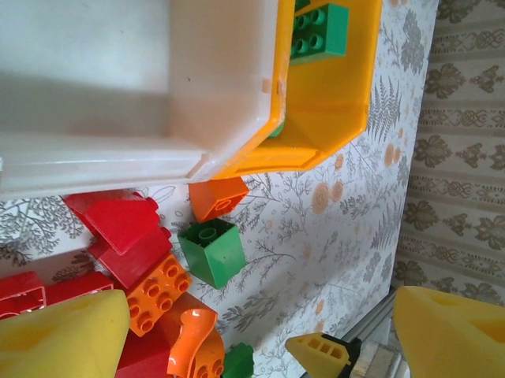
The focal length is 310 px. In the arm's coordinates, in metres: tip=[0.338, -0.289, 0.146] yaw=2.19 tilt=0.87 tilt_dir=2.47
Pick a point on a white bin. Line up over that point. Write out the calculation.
White bin: at (103, 161)
Spot straight below the gripper: (115, 228)
Offset right in the image ≈ -0.006 m
Offset up in the image ≈ 0.036 m
Image right, in the arm's axes = (cos(yaw), sin(yaw)) = (cos(2.19), sin(2.19)) = (-0.580, 0.814)
Image up, in the arm's axes = (-sin(yaw), cos(yaw)) = (-0.814, -0.580)
Move = offset right * image right + offset up * image up = -0.006 * (-0.580, 0.814) + 0.036 * (-0.814, -0.580) = (-0.026, -0.026) m
New position = tip + move = (0.338, -0.289) + (-0.026, -0.026) = (0.312, -0.315) m
Length of the move = sqrt((-0.026)^2 + (-0.026)^2) = 0.037 m
Lined up already (within 0.02 m)? 0.037 >= 0.02, so no
